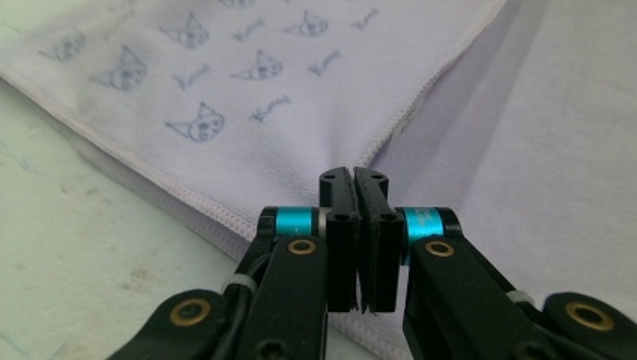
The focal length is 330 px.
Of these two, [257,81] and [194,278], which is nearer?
[194,278]

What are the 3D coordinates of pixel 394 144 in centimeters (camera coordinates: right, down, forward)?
(4.1, -1.9, 17.8)

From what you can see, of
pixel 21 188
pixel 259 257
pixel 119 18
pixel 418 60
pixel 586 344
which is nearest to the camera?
pixel 586 344

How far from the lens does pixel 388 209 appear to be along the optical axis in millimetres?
83

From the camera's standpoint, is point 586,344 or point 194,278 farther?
point 194,278

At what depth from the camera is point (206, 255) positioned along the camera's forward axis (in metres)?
0.143

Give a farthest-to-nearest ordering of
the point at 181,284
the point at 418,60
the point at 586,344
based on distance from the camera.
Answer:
the point at 418,60 > the point at 181,284 > the point at 586,344

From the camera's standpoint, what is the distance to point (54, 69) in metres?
0.208

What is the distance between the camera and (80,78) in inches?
8.00

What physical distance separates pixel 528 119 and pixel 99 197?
235mm

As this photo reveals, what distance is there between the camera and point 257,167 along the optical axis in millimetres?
165

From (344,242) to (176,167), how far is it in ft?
0.388

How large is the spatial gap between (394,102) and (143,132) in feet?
0.462

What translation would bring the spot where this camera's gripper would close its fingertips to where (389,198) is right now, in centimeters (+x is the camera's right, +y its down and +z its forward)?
(2.5, 0.2, 4.6)

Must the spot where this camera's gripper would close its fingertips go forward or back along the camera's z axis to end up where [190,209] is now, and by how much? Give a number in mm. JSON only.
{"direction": "forward", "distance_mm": 37}

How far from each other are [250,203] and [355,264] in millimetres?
78

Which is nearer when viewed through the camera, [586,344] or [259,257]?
[586,344]

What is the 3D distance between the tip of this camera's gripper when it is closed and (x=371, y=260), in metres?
0.035

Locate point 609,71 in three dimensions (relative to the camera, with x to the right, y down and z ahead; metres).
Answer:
(0.188, -0.071, 0.210)

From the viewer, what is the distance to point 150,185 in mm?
161

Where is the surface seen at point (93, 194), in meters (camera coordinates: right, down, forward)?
(-0.112, 0.007, 0.161)

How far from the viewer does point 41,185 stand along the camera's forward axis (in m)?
0.164

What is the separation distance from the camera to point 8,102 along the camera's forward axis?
7.71 inches

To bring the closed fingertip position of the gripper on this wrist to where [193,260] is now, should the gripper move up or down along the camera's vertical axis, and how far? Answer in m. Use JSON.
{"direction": "down", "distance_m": 0.028}

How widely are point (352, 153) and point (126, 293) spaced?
0.388 feet

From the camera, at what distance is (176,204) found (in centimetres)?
15.4

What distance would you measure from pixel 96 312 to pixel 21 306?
0.104ft
